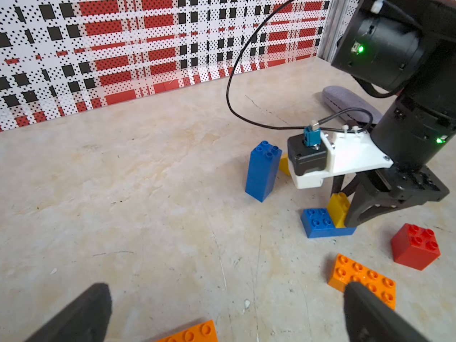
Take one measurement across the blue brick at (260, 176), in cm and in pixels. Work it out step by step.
Real size ≈ 8.1 cm
Edges: (255, 198), (268, 143)
Size in pixels = sqrt((268 - 255)^2 + (198 - 143)^2) = 57 px
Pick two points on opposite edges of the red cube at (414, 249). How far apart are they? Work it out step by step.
Real size ≈ 4.7 cm
Edges: (409, 266), (421, 228)
Size in pixels = sqrt((421 - 409)^2 + (266 - 228)^2) = 40 px
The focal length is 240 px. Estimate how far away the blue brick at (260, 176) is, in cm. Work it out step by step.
Depth = focal length * real size / size in pixels = 240 * 8.1 / 57 = 34.1 cm
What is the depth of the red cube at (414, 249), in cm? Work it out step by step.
Depth = focal length * real size / size in pixels = 240 * 4.7 / 40 = 28.2 cm
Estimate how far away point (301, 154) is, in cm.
24.6
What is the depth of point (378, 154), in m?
0.251
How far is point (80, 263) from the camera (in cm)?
28.3
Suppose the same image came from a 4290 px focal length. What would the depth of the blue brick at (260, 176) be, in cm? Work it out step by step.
Depth = focal length * real size / size in pixels = 4290 * 8.1 / 57 = 609.6 cm
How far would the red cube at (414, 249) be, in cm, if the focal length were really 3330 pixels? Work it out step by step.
Depth = focal length * real size / size in pixels = 3330 * 4.7 / 40 = 391.3 cm
